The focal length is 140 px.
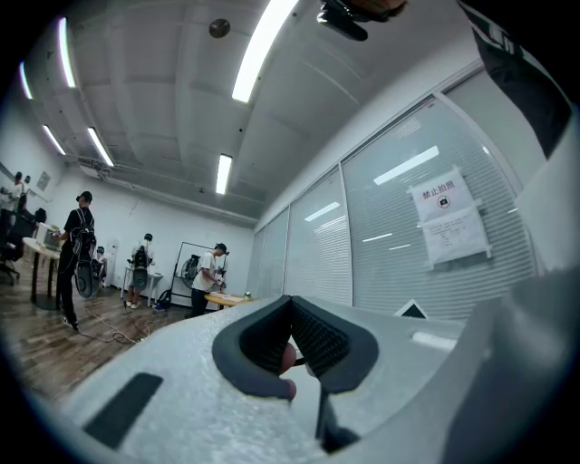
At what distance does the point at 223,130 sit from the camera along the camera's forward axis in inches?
90.14

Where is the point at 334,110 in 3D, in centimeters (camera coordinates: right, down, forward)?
(71.7, -194.1, 174.2)

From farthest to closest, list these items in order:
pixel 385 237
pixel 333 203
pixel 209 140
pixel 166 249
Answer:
pixel 166 249, pixel 209 140, pixel 333 203, pixel 385 237

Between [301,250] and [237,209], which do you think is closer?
[301,250]

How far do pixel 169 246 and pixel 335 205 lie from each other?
4107mm

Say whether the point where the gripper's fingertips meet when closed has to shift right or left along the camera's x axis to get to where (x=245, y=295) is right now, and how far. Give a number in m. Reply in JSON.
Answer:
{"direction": "left", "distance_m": 0.810}

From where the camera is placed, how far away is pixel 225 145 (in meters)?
2.631

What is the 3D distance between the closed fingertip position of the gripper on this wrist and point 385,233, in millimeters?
939

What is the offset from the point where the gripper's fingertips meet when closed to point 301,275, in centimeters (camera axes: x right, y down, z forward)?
(11.5, 46.4, 140.4)

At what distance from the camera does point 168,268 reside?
2.795m

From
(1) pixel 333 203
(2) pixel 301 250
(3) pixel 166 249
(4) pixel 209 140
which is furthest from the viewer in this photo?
(3) pixel 166 249

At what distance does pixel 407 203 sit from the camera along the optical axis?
708 mm

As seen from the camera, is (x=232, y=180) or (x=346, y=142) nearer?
(x=346, y=142)

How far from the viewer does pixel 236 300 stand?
1.995 meters

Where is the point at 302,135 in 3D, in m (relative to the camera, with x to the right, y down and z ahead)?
(0.220, -1.779, 2.279)

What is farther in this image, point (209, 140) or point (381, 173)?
point (209, 140)

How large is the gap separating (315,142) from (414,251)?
2.180 meters

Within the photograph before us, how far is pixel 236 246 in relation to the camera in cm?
386.0

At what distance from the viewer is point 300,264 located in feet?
5.220

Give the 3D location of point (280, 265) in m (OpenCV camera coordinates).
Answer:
(-0.153, 0.551, 2.034)

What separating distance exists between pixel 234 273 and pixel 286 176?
9.469 ft

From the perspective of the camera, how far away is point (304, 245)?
5.360 ft

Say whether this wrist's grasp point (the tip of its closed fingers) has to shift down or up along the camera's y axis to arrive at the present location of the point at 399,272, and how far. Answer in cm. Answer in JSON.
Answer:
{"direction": "down", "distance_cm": 20.0}

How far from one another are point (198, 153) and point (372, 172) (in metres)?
3.750

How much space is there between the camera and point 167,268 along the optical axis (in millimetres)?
2784

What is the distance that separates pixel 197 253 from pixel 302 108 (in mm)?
3965

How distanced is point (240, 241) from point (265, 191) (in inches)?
66.18
